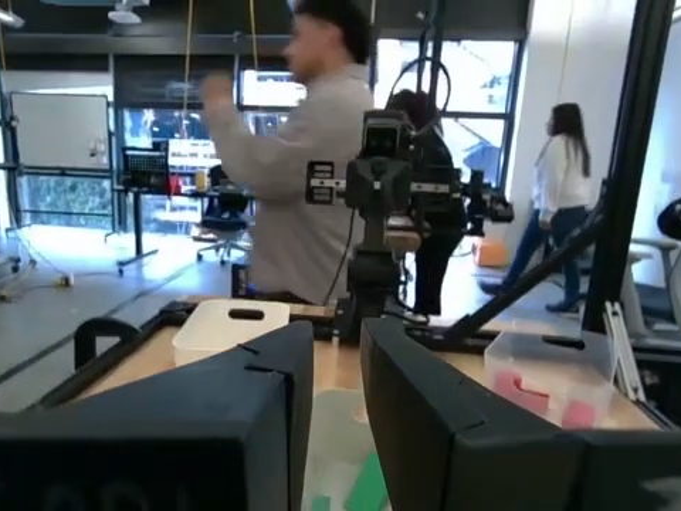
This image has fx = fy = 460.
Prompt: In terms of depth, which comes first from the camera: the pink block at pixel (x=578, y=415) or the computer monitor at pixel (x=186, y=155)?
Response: The pink block.

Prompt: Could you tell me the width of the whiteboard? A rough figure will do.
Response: Approximately 94 cm.

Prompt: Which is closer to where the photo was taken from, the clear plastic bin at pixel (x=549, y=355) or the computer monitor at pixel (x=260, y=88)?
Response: The clear plastic bin.

